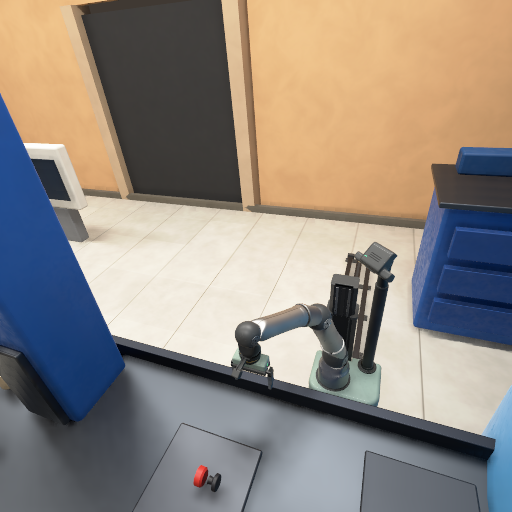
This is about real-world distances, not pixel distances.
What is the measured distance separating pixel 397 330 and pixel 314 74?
2749mm

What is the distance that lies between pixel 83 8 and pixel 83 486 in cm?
516.7

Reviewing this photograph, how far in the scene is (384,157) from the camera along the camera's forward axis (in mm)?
3717

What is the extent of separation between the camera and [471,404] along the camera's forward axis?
6.915ft

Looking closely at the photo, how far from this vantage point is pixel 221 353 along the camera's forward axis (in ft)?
8.52

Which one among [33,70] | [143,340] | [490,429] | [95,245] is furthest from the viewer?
[33,70]

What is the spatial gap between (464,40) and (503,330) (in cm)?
255.9

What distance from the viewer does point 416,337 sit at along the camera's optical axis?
2588mm

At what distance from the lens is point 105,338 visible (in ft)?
4.28

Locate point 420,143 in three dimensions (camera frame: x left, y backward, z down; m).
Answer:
(-1.776, -3.514, -1.215)

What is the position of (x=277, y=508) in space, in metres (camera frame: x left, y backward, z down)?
(-0.064, -0.972, 0.754)

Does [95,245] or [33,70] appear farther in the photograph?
[33,70]

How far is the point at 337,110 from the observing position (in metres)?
3.62

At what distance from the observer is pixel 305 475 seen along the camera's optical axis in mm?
1039

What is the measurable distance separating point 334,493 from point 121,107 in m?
5.05

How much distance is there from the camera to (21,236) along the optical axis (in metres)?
0.94

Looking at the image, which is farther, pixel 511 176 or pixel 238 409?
pixel 511 176

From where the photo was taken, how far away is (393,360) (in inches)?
95.53

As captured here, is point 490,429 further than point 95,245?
No

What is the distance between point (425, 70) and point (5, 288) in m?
3.76

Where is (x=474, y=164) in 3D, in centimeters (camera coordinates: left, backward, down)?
(-152.5, -227.2, -63.9)

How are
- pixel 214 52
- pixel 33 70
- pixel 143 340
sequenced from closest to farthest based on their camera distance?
pixel 143 340 → pixel 214 52 → pixel 33 70

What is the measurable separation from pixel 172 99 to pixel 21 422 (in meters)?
4.04
